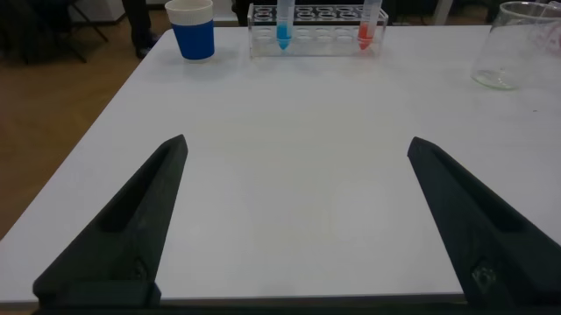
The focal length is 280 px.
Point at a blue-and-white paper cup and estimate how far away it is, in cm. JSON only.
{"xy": [189, 12], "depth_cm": 43.6}
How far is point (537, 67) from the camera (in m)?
0.49
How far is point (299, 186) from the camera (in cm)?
29.4
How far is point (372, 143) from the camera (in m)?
0.34
